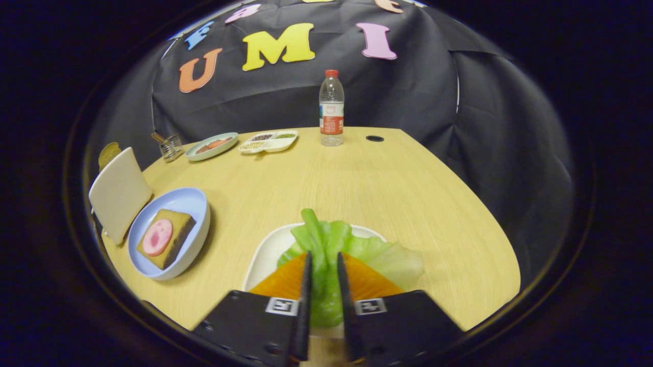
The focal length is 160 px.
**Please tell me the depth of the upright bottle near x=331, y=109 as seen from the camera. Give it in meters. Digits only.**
0.372

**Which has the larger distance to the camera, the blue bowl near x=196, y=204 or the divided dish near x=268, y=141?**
divided dish

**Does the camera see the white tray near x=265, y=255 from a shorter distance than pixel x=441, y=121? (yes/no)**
Yes

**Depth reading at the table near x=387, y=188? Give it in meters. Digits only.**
0.264

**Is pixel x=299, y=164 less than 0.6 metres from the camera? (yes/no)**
Yes

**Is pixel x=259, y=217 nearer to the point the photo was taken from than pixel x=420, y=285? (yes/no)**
No

